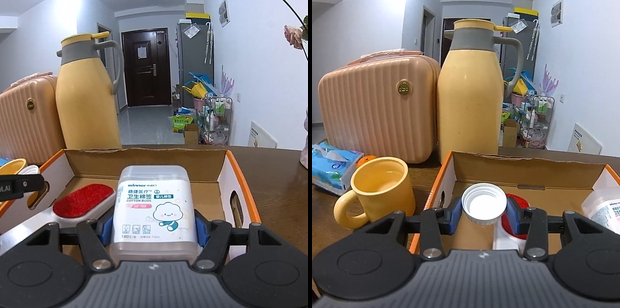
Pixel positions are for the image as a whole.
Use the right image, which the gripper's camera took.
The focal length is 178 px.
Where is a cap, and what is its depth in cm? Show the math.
Position in the image: (484, 204)
Edge pixels: (464, 191), (502, 214)
Size in pixels = √((502 − 464)² + (214 − 191)²) = 44 px
Actual size ≈ 3.7 cm
Distance from the camera = focal length × actual size / size in pixels = 178 × 3.7 / 44 = 15.0 cm
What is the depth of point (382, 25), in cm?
169.5
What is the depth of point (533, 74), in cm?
256.0
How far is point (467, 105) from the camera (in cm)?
31.4
